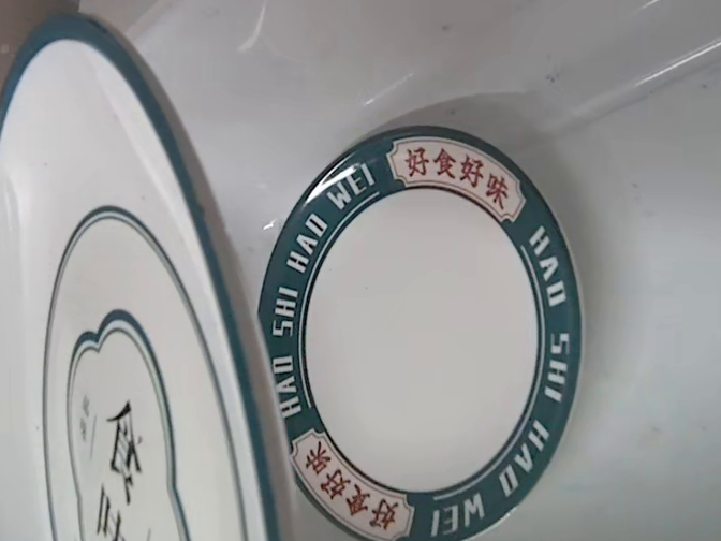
If you stretched a string from point x=214, y=467 straight to the white emblem plate near x=123, y=433, how long would it be in centimeters? Round it. Number only.
4

Let me know the depth of point x=293, y=352. In centimeters, please. Round it. Number only.
38

Which is nearest the camera out of the white emblem plate near x=123, y=433 and point x=616, y=441?
white emblem plate near x=123, y=433

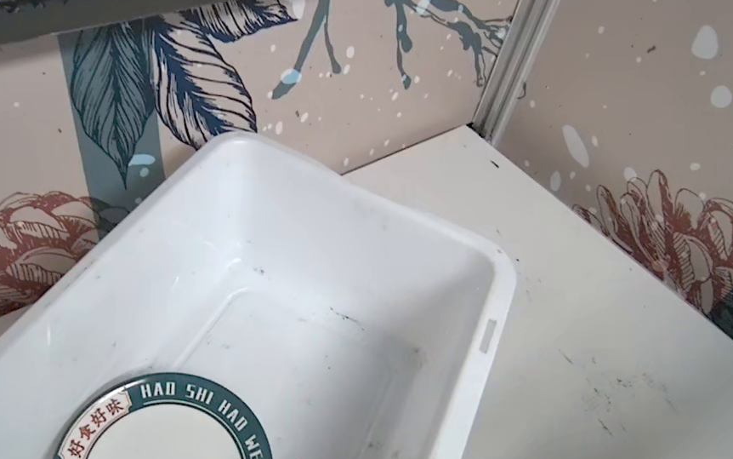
If you stretched a string from point x=511, y=108 straight to point x=279, y=397, how long would it be in centimeters? Round it. Number only.
63

Let me know the depth of point x=642, y=390. In centimeters, please. Round it. Number only.
67

Which is nearest the camera out of point x=469, y=79 and point x=279, y=397?
point x=279, y=397

